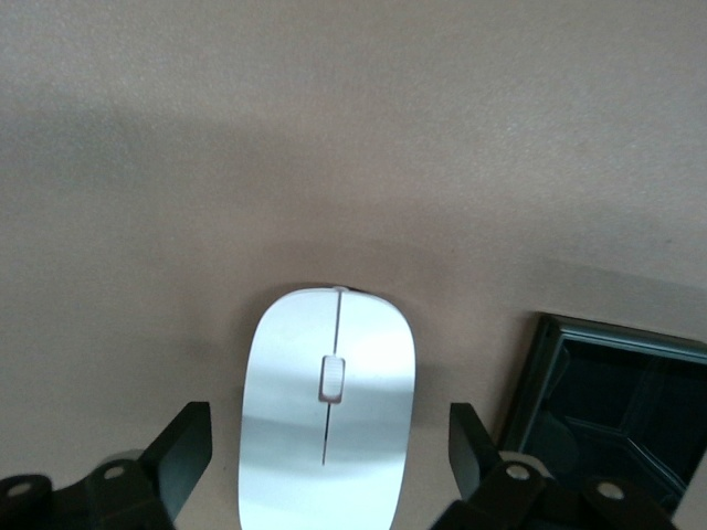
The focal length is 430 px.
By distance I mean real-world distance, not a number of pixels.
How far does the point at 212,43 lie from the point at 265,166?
3.9cm

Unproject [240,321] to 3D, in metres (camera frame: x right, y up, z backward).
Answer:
(-0.041, -0.018, -0.152)

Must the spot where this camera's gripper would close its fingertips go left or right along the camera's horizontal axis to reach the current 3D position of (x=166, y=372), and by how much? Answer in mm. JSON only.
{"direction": "left", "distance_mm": 59}

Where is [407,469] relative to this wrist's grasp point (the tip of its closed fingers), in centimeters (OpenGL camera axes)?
(3.0, -1.8, -0.6)

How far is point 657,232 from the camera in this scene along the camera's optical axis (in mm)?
151

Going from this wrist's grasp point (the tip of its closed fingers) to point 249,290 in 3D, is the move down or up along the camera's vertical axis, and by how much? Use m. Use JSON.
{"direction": "up", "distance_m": 0.055}

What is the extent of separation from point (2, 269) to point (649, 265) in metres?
0.226

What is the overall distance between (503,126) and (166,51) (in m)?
0.109

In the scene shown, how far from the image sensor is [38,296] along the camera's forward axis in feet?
0.479

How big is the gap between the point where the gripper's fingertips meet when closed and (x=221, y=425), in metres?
0.041

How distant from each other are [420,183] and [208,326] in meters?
0.089

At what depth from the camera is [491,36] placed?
0.133 meters

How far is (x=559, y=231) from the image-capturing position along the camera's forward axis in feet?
0.489

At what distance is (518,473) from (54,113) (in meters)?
0.171

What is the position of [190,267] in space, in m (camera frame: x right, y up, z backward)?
(-0.057, 0.001, -0.146)

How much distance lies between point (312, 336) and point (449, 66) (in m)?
0.097

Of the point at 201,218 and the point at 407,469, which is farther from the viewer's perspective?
the point at 407,469

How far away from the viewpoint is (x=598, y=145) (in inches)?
5.62

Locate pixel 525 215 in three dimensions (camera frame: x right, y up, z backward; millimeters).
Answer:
(58, 19, -147)

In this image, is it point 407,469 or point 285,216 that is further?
point 407,469

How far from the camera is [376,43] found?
0.132 m

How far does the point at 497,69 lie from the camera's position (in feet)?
0.444

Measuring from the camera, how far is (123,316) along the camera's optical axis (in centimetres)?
14.9

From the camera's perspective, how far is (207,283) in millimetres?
148

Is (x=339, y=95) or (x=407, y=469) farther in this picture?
(x=407, y=469)
